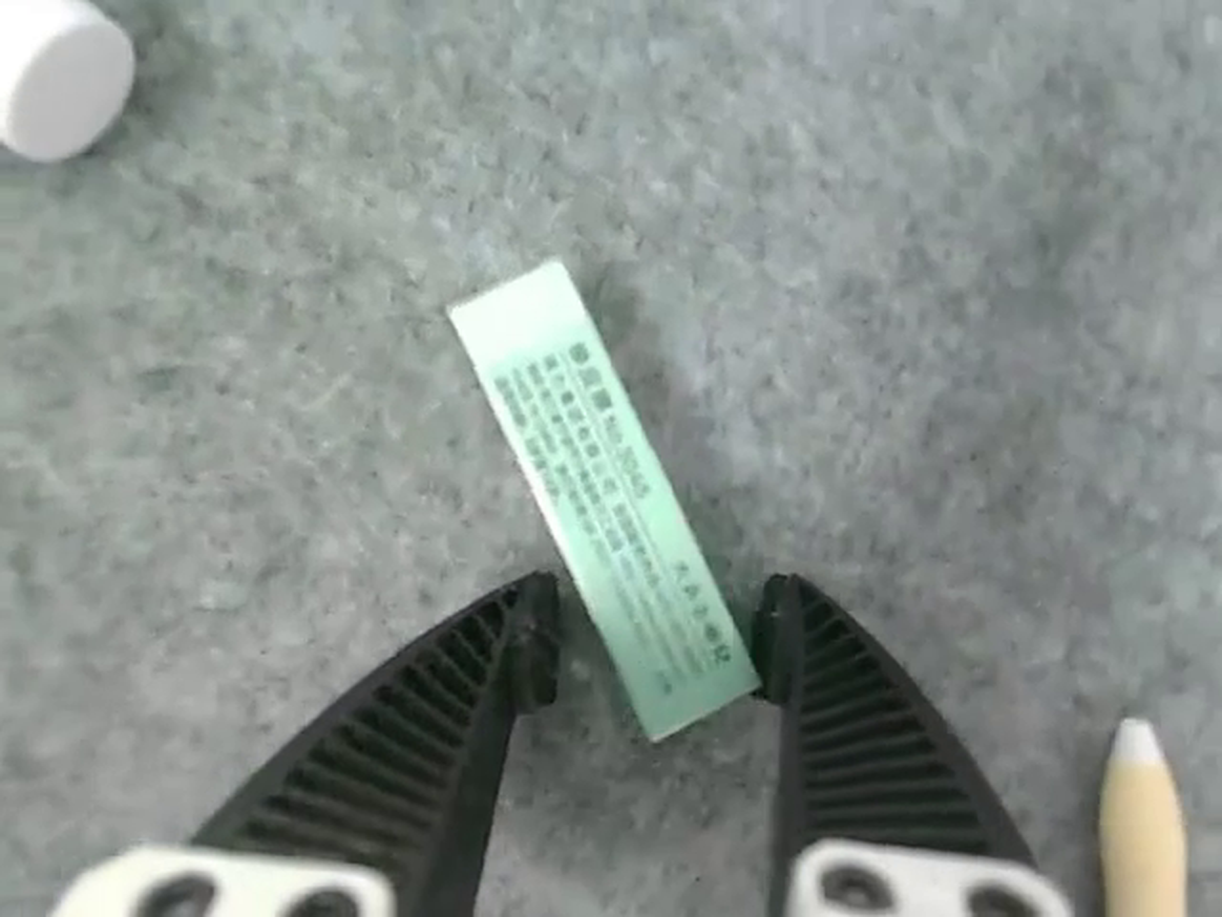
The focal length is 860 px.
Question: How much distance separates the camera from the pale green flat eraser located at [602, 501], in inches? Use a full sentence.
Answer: The distance from the camera to the pale green flat eraser located at [602, 501] is 4.6 inches.

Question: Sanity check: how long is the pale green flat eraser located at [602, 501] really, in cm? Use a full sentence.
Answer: A ruler laid along the pale green flat eraser located at [602, 501] would read about 6.5 centimetres.

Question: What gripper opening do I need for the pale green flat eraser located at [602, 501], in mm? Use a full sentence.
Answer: The real width of the pale green flat eraser located at [602, 501] is roughly 17 millimetres.

